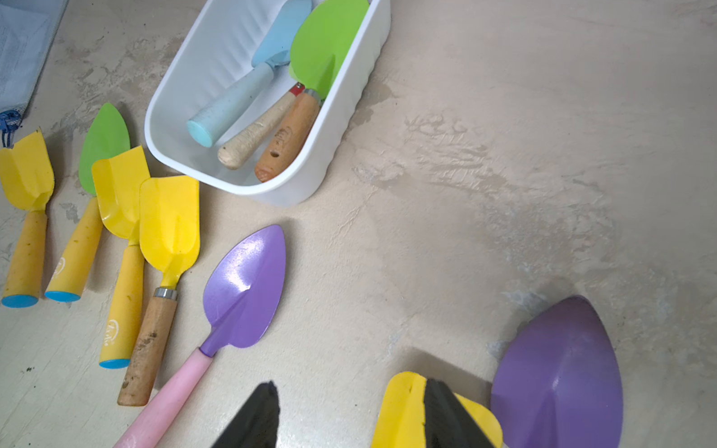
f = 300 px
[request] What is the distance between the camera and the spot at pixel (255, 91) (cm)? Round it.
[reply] About 31 centimeters
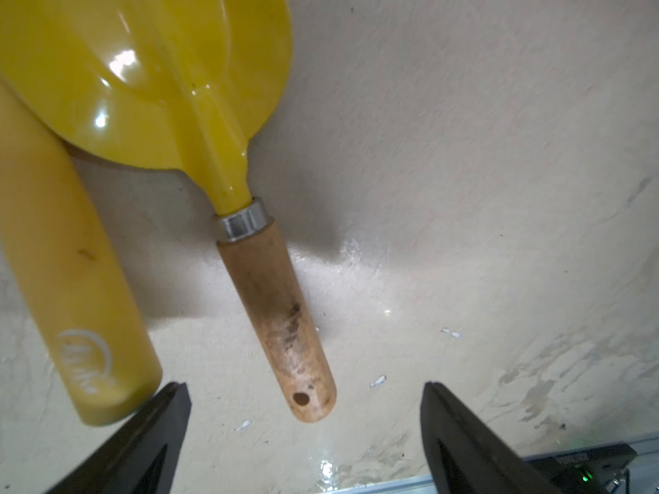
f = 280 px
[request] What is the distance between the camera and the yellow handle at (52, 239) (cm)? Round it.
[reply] About 6 centimeters
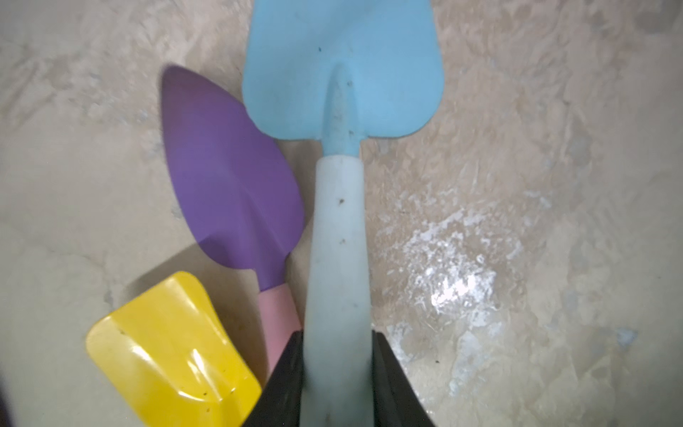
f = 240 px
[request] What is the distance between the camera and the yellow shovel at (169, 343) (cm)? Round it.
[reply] About 14 centimeters
